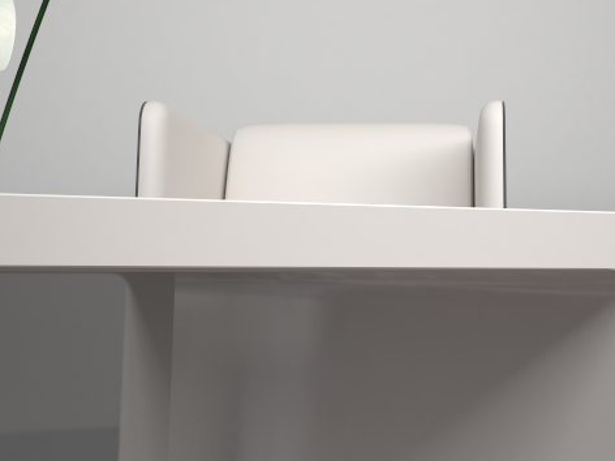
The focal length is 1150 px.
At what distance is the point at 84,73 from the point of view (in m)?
4.22

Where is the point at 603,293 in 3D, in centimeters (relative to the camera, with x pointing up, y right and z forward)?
(-2, 9, 33)

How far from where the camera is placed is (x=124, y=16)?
4.27 meters

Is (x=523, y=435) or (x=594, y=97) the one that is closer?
(x=523, y=435)

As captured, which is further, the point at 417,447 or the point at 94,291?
the point at 94,291

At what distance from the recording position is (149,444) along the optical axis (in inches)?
25.3

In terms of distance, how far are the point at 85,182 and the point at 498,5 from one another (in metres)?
1.83

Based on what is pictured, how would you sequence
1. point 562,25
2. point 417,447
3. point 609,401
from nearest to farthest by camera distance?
1. point 609,401
2. point 417,447
3. point 562,25

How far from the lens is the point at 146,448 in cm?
64

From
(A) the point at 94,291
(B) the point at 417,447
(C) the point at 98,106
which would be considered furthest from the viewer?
(C) the point at 98,106

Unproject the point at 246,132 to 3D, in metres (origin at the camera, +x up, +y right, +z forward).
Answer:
(0.26, -0.16, 3.05)

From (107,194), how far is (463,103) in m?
1.47

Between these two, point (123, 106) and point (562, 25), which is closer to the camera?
point (123, 106)

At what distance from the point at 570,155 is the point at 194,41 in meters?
1.65

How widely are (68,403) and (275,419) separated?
108mm

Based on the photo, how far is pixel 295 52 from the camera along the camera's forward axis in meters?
4.45

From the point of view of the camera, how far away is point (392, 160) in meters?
2.94

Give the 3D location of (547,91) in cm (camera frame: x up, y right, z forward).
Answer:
(58, 102, 478)

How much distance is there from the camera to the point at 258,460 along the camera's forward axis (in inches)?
25.4

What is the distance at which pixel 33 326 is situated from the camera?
62 cm

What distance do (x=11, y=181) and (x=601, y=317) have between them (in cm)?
397

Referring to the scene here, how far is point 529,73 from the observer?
476 centimetres

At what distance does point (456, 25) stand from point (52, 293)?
4.20 m
